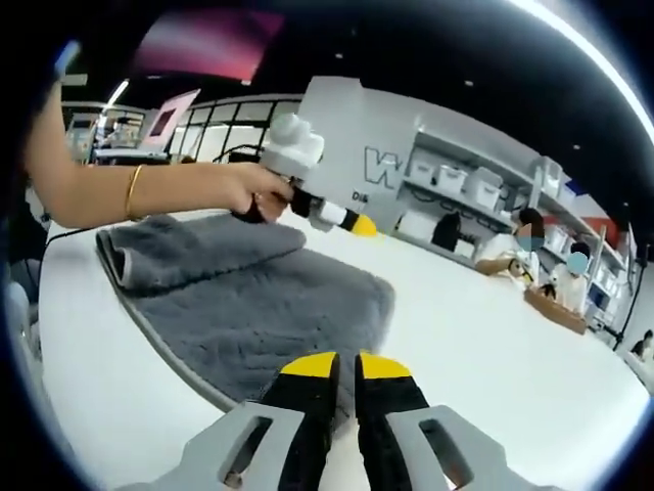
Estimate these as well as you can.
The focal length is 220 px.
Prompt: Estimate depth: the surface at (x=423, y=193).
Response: The camera is 251.9 centimeters from the surface at (x=423, y=193).

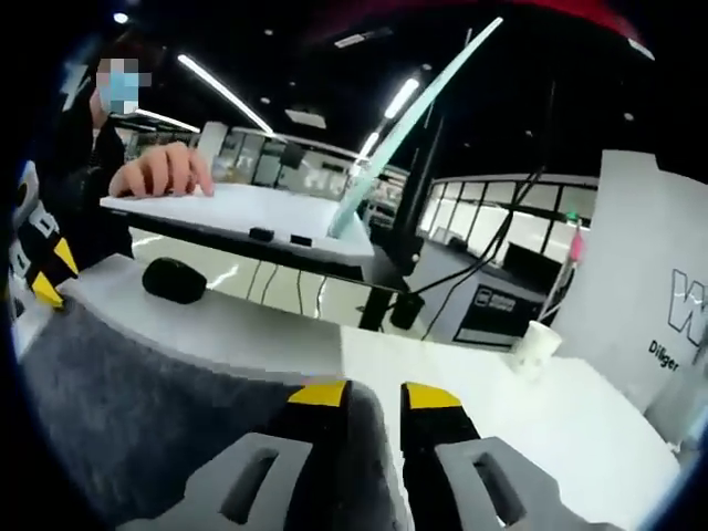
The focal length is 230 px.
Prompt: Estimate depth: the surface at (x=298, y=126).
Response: The camera is 448.7 centimeters from the surface at (x=298, y=126).

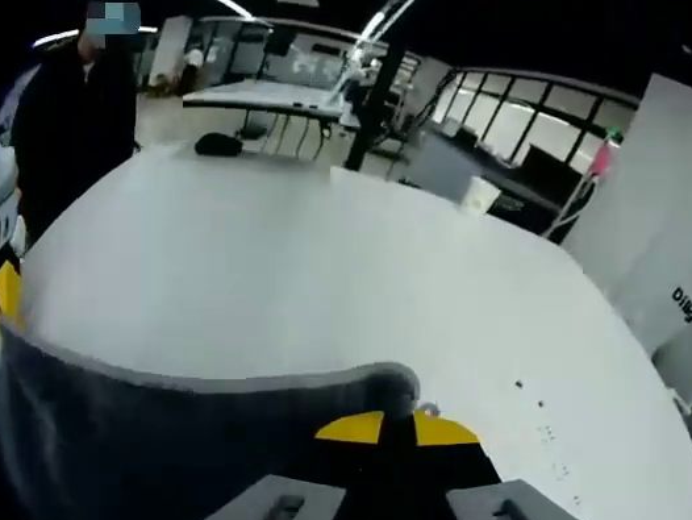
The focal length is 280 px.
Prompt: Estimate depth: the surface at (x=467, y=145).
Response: The camera is 236.2 centimeters from the surface at (x=467, y=145).

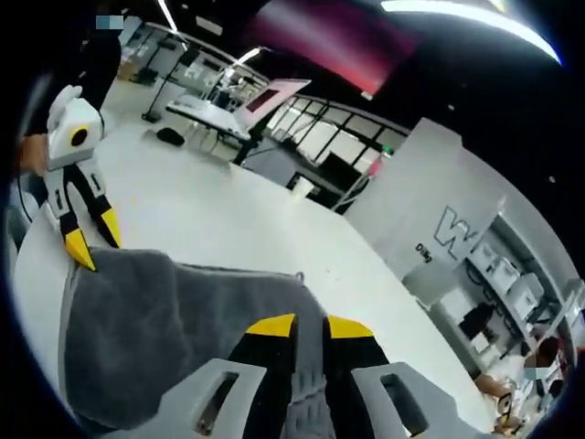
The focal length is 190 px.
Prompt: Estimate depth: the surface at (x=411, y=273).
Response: The camera is 164.1 centimeters from the surface at (x=411, y=273).

